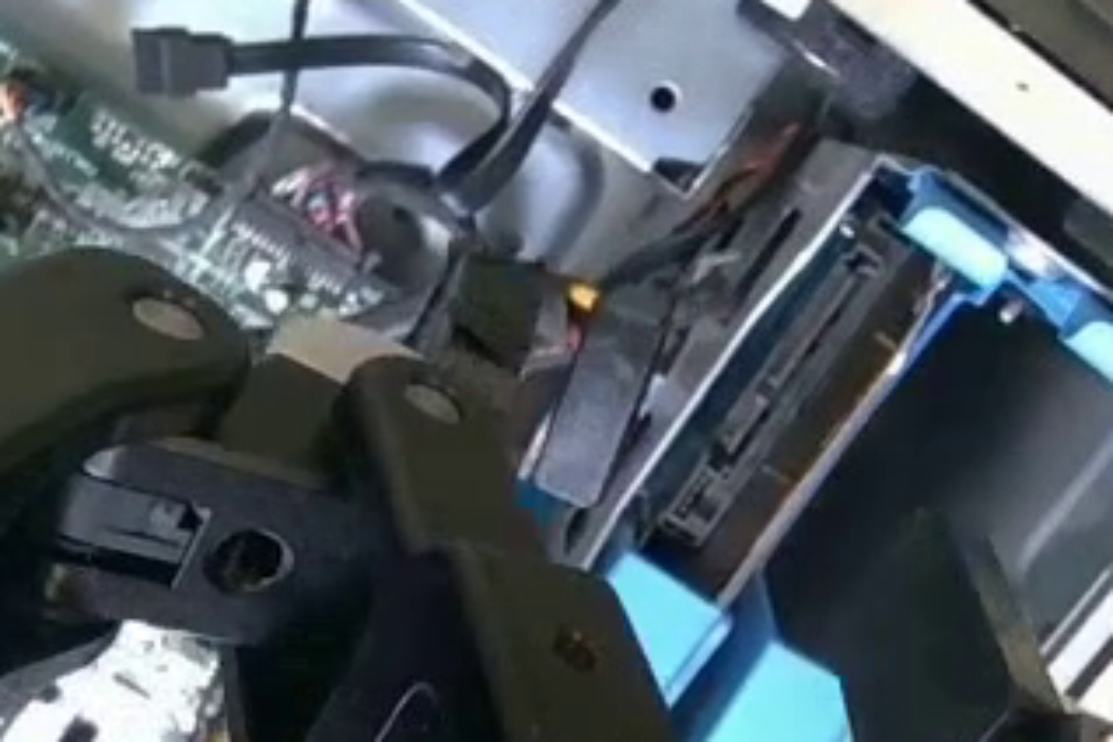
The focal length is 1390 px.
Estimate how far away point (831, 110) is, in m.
0.246
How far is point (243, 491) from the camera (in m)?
0.103
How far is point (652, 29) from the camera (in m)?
0.249
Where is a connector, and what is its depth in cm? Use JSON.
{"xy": [176, 61], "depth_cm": 29.1}
